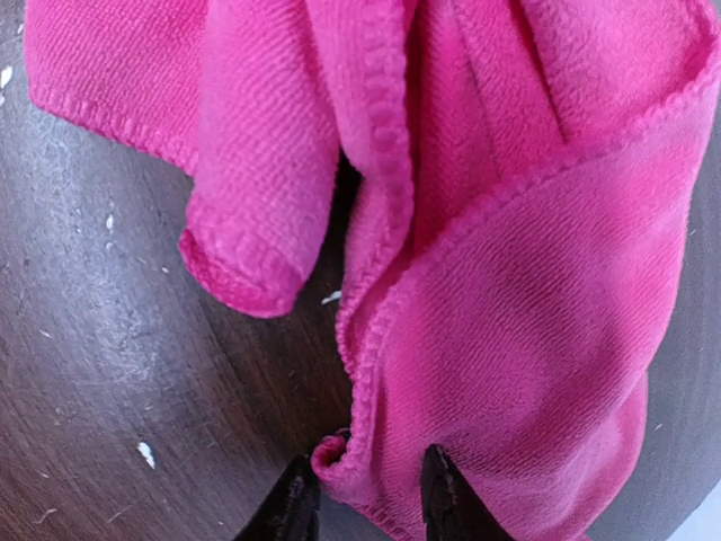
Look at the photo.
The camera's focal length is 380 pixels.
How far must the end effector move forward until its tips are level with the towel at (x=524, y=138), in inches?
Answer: About 0.4 in along the axis.
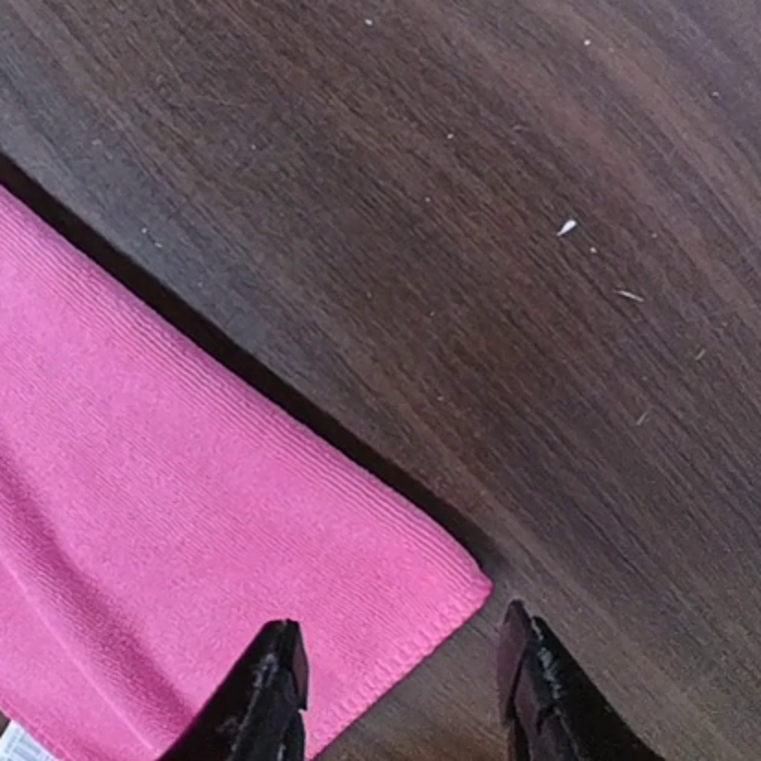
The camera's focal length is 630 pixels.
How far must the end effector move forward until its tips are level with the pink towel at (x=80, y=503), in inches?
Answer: About 2.2 in along the axis.
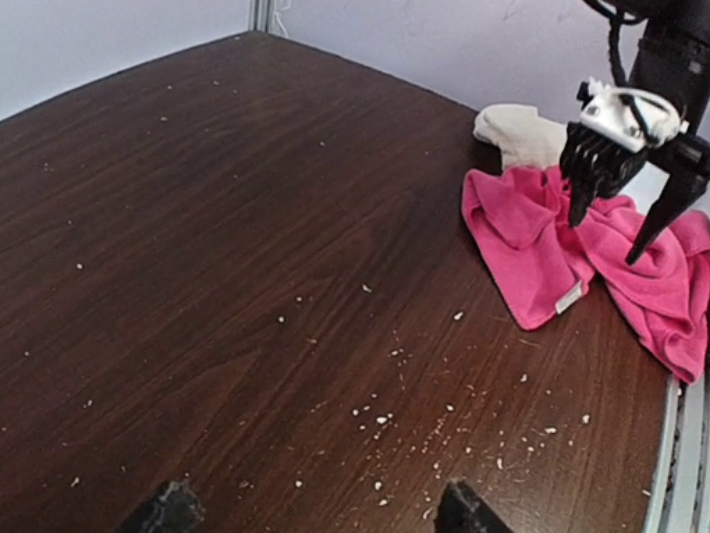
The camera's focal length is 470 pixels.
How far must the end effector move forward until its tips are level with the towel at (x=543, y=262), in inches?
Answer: About 10.4 in along the axis.
